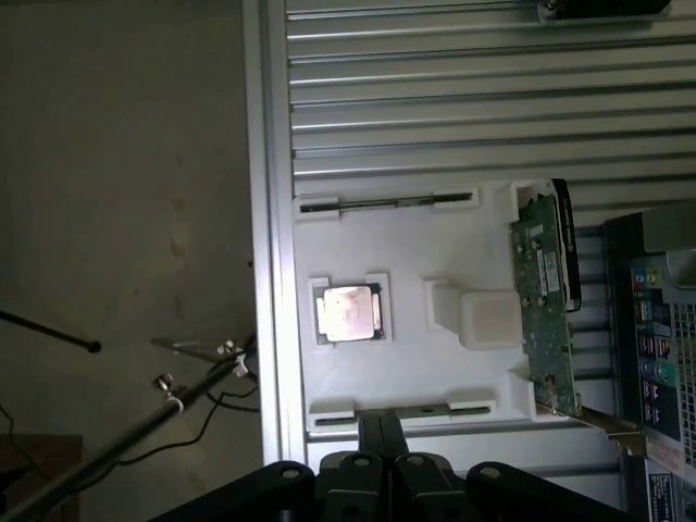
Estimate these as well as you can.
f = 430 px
Input: Let me know the depth of the spot at pixel <288, 197>.
Output: The camera is 35.8 cm from the spot at pixel <288, 197>.
Input: Quick one: depth of the spot at pixel <361, 352>?
Output: About 34.5 cm from the camera.
Input: Please report the distance between the lens and the spot at pixel <260, 357>.
Output: That's 35.5 cm.
Input: So how far away from us is the spot at pixel <414, 346> in this picture?
Output: Around 34.4 cm.
Input: Of the spot at pixel <663, 331> and the spot at pixel <115, 406>, which has the smaller depth?
Output: Closer: the spot at pixel <663, 331>
